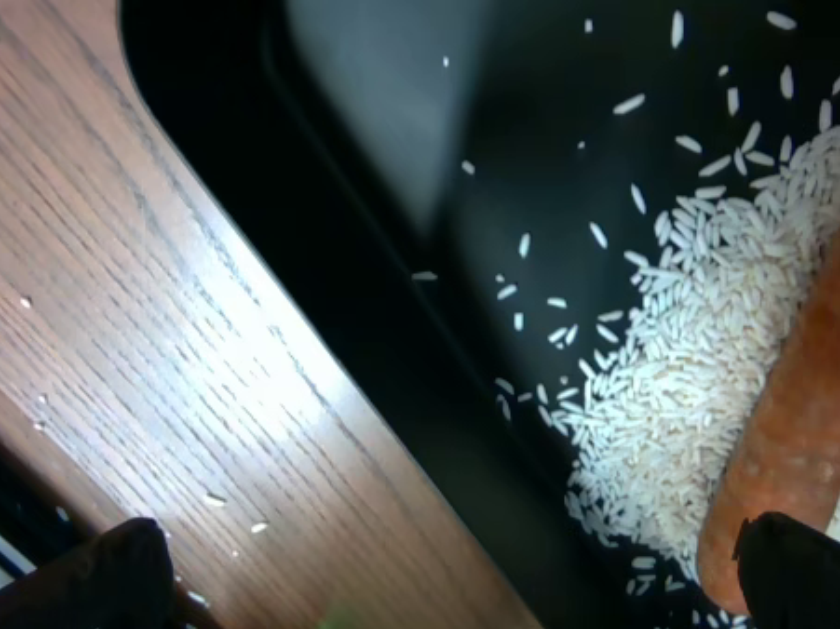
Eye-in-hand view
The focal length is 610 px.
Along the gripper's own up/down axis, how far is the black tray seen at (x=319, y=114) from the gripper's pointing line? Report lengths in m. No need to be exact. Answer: 0.06 m up
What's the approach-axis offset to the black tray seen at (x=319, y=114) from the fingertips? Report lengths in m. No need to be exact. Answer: 0.08 m
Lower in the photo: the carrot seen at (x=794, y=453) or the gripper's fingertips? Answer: The gripper's fingertips
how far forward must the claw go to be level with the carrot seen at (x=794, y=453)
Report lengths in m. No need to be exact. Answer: 0.05 m
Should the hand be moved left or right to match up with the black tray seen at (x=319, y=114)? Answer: Left
